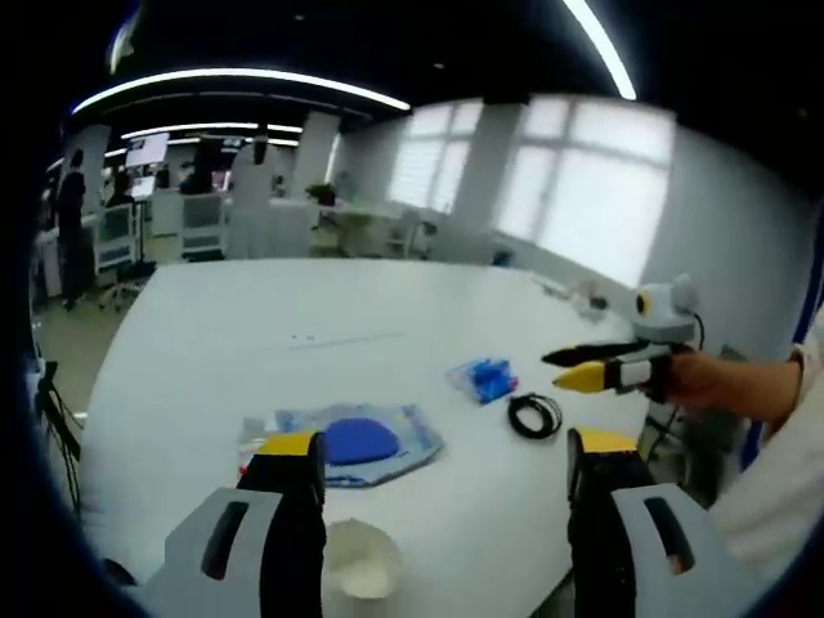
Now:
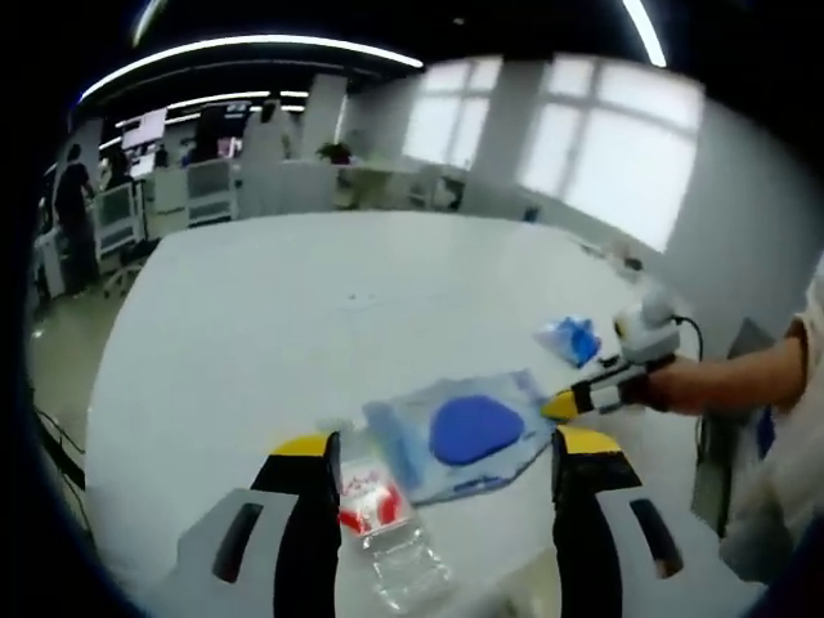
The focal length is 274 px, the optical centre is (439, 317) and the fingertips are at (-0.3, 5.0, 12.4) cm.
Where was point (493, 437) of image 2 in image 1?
[369, 450]
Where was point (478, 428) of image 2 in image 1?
[357, 441]
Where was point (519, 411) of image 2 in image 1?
[399, 434]
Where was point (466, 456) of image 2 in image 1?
[341, 459]
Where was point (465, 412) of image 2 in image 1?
[349, 429]
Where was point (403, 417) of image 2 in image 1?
[301, 425]
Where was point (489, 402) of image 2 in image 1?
[373, 424]
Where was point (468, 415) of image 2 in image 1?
[351, 431]
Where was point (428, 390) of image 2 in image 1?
[326, 410]
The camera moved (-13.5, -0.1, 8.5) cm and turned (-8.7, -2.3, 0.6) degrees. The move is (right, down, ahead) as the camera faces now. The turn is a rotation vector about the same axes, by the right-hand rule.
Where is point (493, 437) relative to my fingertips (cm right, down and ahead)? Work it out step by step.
Match in image 1: (369, 450)
Lens distortion: too large to triangulate
Depth by eye ≈ 26.4 cm
Right of the camera ≈ 5.6 cm
Down from the camera ≈ 12.5 cm
From the fingertips = (right, down, depth) - fingertips = (5.6, 12.5, 26.4) - (-0.3, 5.0, 12.4) = (5.9, 7.5, 14.0) cm
Between the fingers? no
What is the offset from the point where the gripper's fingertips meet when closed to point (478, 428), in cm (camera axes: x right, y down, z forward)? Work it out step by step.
Match in image 1: (357, 441)
Lens distortion: too large to triangulate
Depth by eye ≈ 27.0 cm
Right of the camera ≈ 4.0 cm
Down from the camera ≈ 11.6 cm
From the fingertips = (right, down, depth) - fingertips = (4.0, 11.6, 27.0) - (-0.3, 5.0, 12.4) = (4.3, 6.6, 14.6) cm
Between the fingers? no
